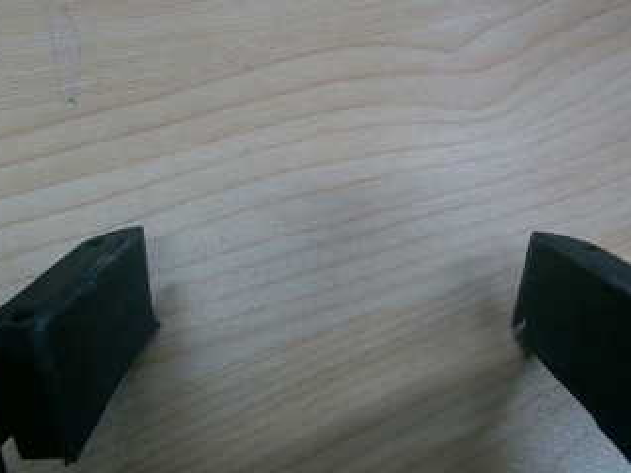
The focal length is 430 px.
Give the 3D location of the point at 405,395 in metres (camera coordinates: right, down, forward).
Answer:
(0.019, 0.034, 0.093)

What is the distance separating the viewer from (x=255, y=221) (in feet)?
0.362

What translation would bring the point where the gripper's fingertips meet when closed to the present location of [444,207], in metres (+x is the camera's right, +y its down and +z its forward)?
(0.030, -0.015, 0.001)

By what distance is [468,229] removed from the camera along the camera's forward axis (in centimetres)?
11.2

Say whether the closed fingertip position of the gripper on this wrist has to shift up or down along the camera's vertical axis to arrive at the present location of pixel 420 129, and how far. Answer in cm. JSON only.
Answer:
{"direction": "up", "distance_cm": 3.9}

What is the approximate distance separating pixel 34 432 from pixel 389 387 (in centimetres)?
6.6

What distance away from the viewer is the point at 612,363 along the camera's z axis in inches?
2.74

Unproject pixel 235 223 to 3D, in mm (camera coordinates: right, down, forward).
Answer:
(-21, -3, 110)

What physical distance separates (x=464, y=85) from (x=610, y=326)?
0.089m

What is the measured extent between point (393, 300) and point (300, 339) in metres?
0.024

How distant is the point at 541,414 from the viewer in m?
0.093

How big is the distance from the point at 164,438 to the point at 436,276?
0.234 ft

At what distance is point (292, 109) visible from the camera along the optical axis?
5.02 inches

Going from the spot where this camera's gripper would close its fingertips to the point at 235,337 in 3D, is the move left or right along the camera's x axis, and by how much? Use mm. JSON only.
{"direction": "left", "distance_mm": 22}

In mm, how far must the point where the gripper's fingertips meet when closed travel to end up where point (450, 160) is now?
45

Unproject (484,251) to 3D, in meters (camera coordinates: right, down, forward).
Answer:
(0.042, 0.004, 0.110)

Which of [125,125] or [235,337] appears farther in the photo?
[125,125]

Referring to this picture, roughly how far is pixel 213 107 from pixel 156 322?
66mm

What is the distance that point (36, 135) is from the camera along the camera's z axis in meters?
0.119

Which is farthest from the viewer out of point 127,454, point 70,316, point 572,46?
point 572,46

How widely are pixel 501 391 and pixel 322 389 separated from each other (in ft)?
0.128

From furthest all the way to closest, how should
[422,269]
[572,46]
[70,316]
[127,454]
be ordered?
[572,46] → [422,269] → [127,454] → [70,316]

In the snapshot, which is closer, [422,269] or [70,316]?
[70,316]

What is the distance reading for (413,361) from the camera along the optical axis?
0.097 meters

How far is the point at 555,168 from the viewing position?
12.3cm

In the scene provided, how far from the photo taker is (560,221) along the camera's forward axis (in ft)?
0.377

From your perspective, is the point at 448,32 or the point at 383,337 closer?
the point at 383,337
